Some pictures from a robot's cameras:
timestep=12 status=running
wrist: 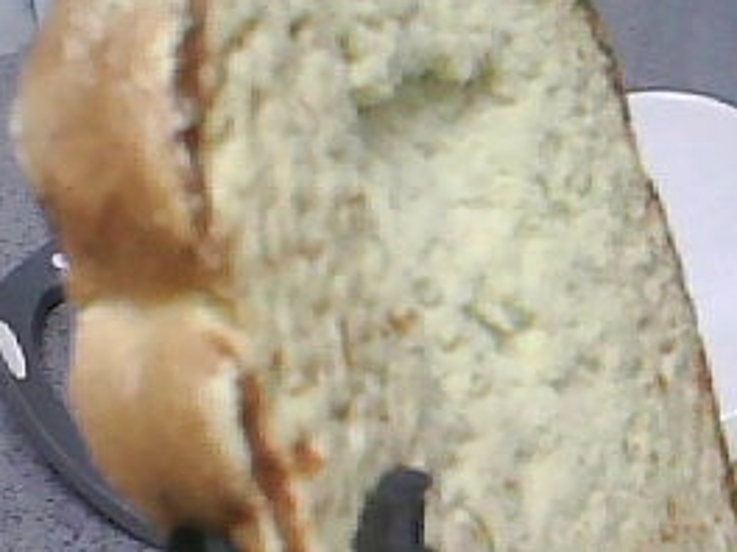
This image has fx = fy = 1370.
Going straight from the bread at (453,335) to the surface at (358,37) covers 3.2 centimetres.
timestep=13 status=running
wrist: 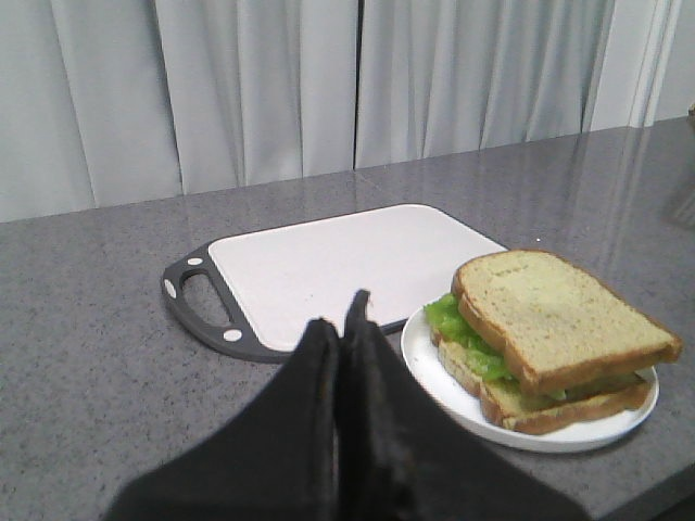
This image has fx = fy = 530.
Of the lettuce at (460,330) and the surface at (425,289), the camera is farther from the surface at (425,289).
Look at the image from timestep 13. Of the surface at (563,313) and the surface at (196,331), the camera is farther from the surface at (196,331).
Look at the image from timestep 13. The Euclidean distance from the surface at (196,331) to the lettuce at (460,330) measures 21.4 centimetres.
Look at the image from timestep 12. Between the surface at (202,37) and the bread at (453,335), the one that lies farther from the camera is the bread at (453,335).
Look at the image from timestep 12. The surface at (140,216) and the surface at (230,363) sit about 1.5 centimetres from each other.
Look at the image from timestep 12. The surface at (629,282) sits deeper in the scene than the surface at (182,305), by 6.0 centimetres.
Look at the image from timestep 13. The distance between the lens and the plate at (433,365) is 41.5 centimetres.
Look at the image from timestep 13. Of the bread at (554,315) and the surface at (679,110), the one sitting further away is the surface at (679,110).
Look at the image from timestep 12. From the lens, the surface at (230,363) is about 11.3 centimetres away.
